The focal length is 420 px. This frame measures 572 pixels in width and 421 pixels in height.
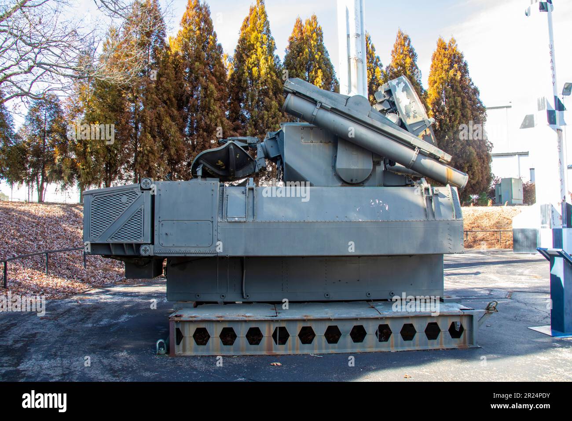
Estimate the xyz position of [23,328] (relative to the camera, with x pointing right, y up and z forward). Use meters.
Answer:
(-4.80, -2.16, 7.73)

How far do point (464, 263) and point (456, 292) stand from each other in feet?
22.0

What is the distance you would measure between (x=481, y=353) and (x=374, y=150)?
3.41m

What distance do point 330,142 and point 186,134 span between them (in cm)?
1422

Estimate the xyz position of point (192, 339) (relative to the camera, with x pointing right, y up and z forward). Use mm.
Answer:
(-1345, -1867, 6117)

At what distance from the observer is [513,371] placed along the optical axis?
5457mm

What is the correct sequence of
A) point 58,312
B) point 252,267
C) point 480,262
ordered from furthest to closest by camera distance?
point 480,262 > point 58,312 > point 252,267

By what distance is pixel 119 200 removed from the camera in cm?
620

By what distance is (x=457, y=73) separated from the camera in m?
26.0

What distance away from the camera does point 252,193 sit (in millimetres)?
6316

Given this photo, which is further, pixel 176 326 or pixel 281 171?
pixel 281 171

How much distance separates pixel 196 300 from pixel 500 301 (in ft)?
24.1

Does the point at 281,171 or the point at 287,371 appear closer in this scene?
the point at 287,371

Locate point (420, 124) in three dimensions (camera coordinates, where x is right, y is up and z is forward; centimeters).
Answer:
(229, 146, 720)

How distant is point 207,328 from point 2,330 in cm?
425

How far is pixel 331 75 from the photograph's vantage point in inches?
933

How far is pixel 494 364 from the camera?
570cm

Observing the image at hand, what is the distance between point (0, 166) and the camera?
21375 mm

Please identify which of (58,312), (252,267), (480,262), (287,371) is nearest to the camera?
(287,371)

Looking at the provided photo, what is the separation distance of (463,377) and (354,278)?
2.28m

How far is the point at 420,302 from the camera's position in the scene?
684 cm

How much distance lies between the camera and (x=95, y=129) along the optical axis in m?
17.6

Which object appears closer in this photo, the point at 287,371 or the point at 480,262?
the point at 287,371
